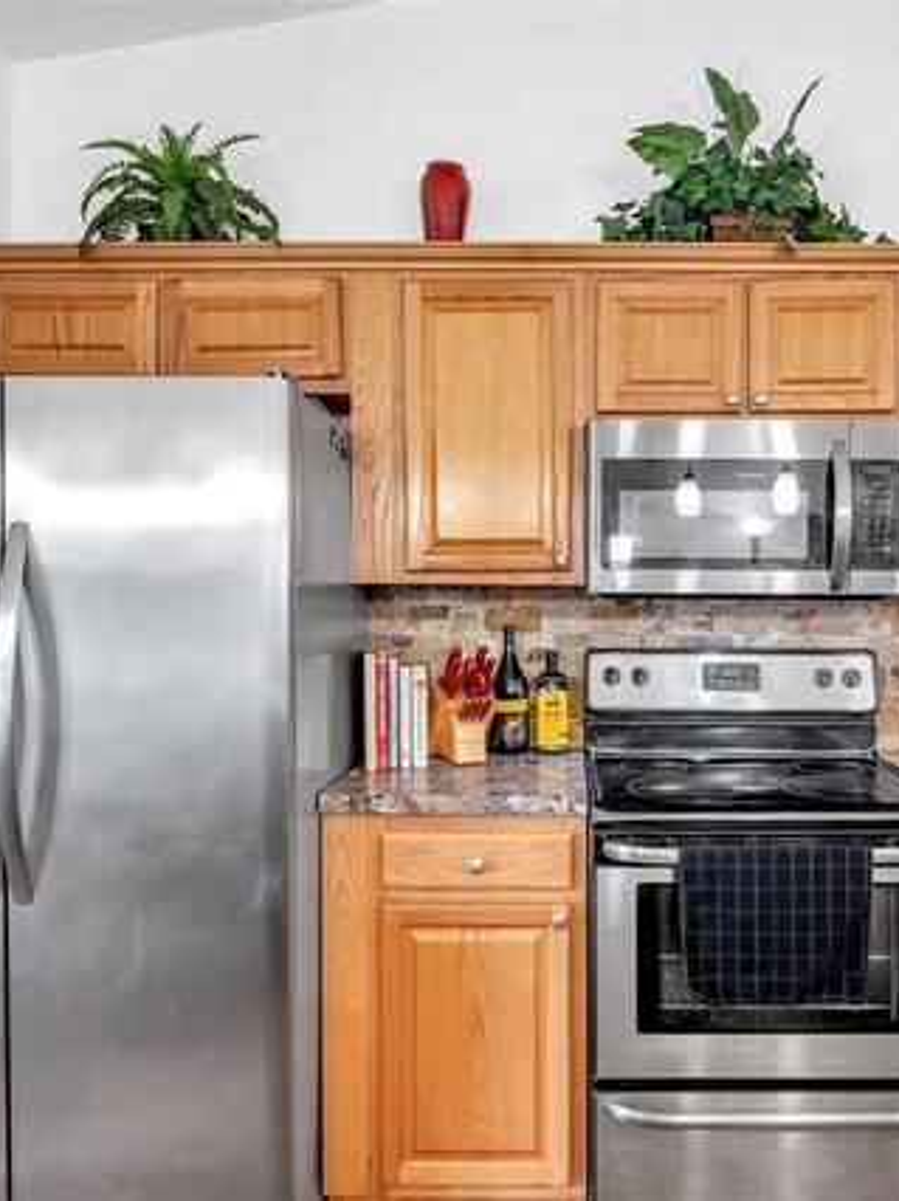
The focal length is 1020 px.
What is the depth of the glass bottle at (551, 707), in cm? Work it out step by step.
Edge pixels: (551, 649), (551, 753)
Real span ≈ 26.8 cm
Apparent span = 753 − 649 = 104 px
Distance from the camera = focal length × real span ÷ apparent span = 1020 × 26.8 ÷ 104 = 262.8 cm
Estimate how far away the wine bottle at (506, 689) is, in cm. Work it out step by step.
Edge pixels: (509, 625), (508, 754)
Real span ≈ 33.1 cm
Apparent span = √((509 − 508)² + (754 − 625)²) = 129 px
Distance from the camera = focal length × real span ÷ apparent span = 1020 × 33.1 ÷ 129 = 261.7 cm
